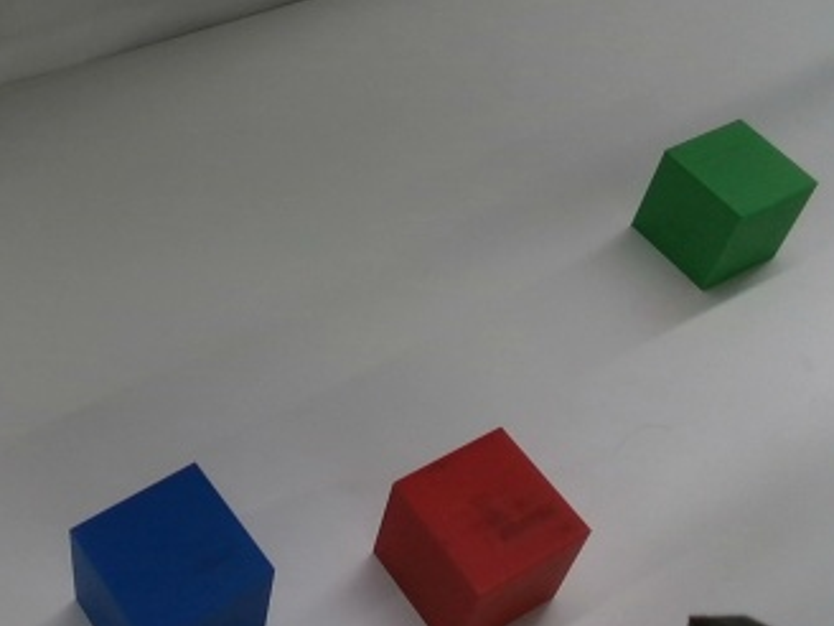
Facing the lens head-on, would the blue cube seen at column 171, row 568 be off to your left or right?
right
Scanning the image column by column from right to left, which do you reach first, the blue cube seen at column 171, row 568 or the green cube seen at column 725, row 199?
the green cube
If a zoomed-in crop is centered on the small matte solid-red cube seen at column 481, row 533 and I want it on the green cube seen at column 725, row 199 instead, which way do I slide the crop, right or left?
right
